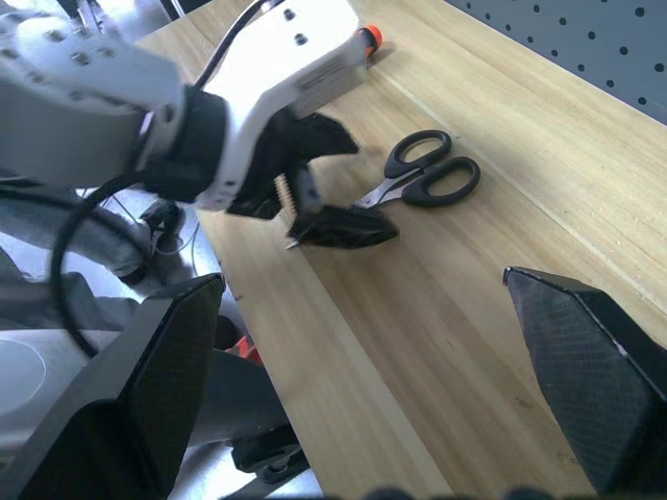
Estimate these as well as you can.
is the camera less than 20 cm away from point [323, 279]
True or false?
False
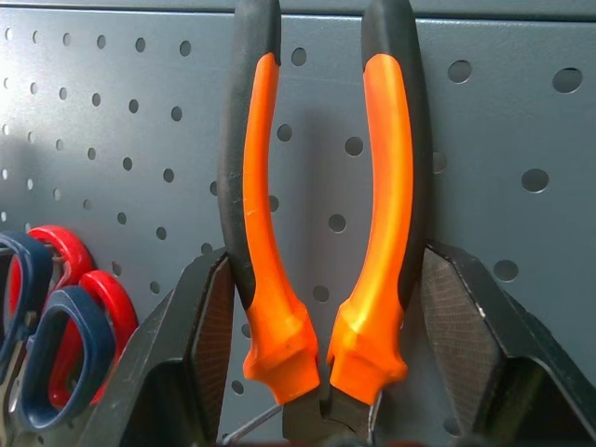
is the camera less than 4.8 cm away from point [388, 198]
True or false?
False
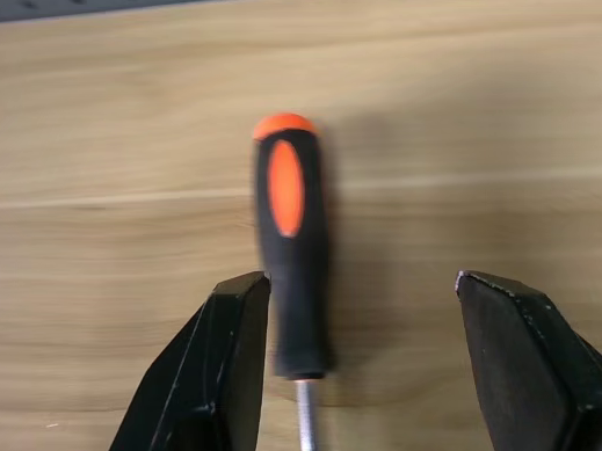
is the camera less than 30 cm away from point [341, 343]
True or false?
True
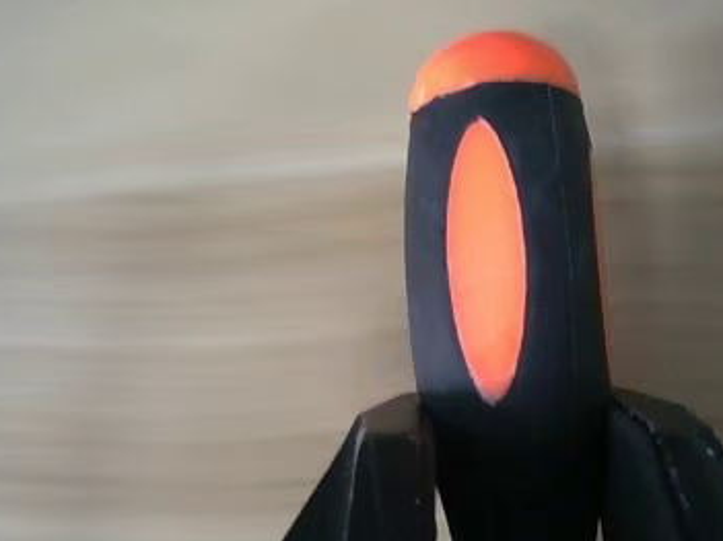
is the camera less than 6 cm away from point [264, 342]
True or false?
False
